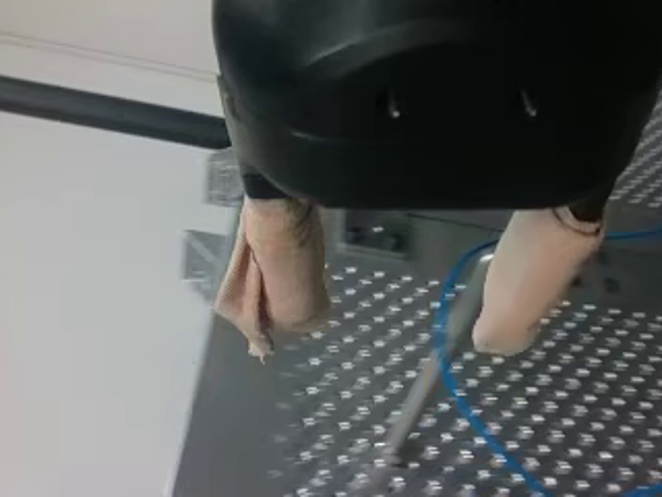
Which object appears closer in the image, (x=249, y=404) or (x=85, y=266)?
(x=249, y=404)

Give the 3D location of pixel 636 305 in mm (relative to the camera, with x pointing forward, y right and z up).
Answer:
(462, 231, -43)

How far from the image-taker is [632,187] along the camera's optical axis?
0.571 meters

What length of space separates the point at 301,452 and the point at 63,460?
13.5cm

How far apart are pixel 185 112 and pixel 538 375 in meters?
0.368

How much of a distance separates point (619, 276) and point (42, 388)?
413 millimetres

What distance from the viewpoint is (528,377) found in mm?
396

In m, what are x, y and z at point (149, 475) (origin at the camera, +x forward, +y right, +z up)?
(0.355, -0.101, -0.126)

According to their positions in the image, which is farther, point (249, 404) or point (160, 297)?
point (160, 297)

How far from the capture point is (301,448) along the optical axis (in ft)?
1.103

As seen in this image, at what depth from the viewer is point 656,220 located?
542mm

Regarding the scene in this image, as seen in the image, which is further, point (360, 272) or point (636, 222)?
point (636, 222)

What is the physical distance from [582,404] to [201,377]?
236 millimetres

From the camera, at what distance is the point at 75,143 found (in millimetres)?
537

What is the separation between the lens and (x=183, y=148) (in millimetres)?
560

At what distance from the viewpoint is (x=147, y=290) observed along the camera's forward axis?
439 millimetres

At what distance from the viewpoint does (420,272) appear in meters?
0.445
